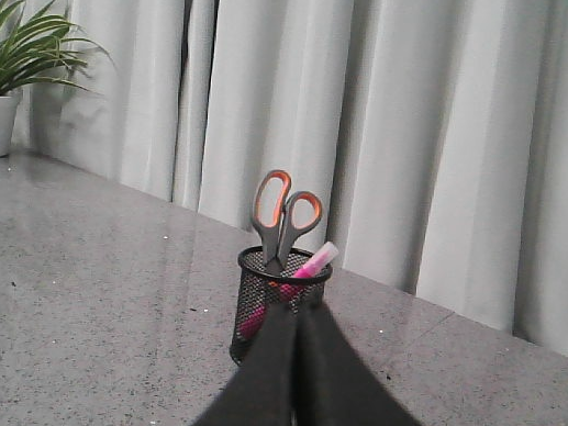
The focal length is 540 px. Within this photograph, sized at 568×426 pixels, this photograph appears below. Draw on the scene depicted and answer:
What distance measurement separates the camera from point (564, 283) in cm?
65.6

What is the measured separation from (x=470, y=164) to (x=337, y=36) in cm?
26.6

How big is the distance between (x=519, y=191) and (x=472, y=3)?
0.786 ft

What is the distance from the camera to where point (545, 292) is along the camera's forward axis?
0.672m

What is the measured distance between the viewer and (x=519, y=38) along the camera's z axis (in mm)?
619

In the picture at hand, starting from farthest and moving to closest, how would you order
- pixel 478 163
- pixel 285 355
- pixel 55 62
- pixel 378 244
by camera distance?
pixel 55 62 > pixel 378 244 > pixel 478 163 > pixel 285 355

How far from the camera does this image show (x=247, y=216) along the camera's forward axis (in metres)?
0.915

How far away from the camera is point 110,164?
1118 millimetres

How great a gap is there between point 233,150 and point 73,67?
1.525 ft

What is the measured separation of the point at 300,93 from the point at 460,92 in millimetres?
238

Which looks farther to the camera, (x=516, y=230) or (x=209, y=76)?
(x=209, y=76)

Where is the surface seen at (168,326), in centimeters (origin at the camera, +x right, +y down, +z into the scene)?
(-11.6, 11.4, 55.1)

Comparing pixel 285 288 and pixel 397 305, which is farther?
pixel 397 305

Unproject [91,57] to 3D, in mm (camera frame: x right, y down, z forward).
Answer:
(-385, -312, 1089)

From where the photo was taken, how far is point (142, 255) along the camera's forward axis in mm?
729

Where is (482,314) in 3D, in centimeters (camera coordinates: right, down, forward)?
(24.9, 12.7, 67.3)

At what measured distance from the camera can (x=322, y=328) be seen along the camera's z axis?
98mm

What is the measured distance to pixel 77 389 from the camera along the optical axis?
0.434 meters

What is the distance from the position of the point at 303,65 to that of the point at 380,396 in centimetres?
74.9

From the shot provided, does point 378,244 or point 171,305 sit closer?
point 171,305

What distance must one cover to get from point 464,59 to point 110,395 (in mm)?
547

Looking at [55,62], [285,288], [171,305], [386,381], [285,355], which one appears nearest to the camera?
[285,355]

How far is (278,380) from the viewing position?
82 millimetres
